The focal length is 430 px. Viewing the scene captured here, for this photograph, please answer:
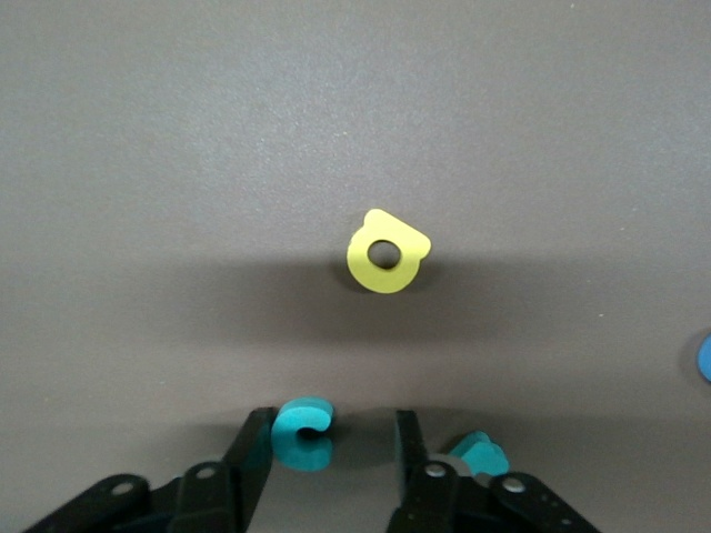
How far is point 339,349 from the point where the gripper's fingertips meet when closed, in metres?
0.04

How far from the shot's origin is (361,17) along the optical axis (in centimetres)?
14.0

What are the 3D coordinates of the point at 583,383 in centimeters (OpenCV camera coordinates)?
(8.3, 4.1, 15.7)

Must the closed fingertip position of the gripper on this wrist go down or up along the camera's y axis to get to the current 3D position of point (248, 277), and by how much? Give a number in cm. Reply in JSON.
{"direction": "up", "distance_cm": 6.0}

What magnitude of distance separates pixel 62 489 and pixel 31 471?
0.01 m

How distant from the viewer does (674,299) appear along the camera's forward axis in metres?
0.15

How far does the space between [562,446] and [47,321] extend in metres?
0.19

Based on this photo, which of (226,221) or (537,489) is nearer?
(537,489)

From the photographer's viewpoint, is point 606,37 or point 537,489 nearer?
point 537,489

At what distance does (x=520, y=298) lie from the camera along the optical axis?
0.501ft

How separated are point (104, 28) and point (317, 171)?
0.269ft

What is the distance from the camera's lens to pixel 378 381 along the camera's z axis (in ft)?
0.51

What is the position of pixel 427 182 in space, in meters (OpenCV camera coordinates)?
(0.023, -0.030, 0.147)

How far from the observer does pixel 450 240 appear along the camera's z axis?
0.491ft

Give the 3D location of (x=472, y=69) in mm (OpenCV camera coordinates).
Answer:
(38, -67, 143)

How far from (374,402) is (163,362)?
0.08 m

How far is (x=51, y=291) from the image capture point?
0.488ft

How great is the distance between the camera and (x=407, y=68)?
0.466ft

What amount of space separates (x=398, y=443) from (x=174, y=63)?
0.480ft

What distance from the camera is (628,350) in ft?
0.51

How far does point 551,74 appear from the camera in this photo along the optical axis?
5.64 inches

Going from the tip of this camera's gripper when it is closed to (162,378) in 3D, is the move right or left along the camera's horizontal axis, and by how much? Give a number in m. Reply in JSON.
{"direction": "left", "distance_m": 0.060}

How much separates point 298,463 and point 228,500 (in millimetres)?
54

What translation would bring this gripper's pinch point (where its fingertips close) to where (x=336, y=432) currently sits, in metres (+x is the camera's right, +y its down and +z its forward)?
(0.002, -0.003, -0.006)

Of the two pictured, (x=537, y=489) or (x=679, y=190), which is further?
(x=679, y=190)
